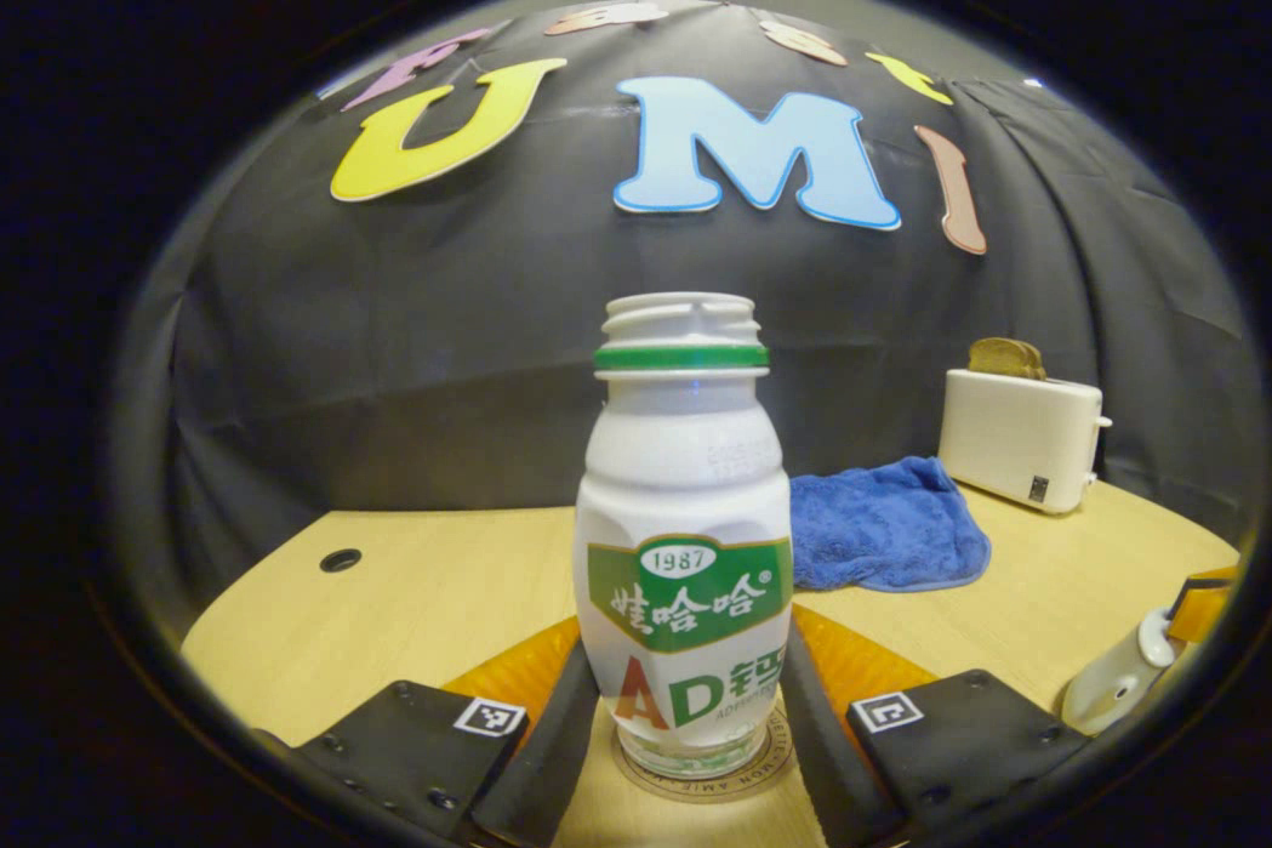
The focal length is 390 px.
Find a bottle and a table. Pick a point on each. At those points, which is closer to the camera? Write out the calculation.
Bottle: at (684, 533), depth ≈ 7.4 cm
Table: at (411, 596), depth ≈ 25.0 cm
Comparison: 7.4 < 25.0
Closer: bottle
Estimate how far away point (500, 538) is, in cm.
37.1
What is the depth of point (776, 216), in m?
0.382
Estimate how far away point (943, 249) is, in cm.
41.4
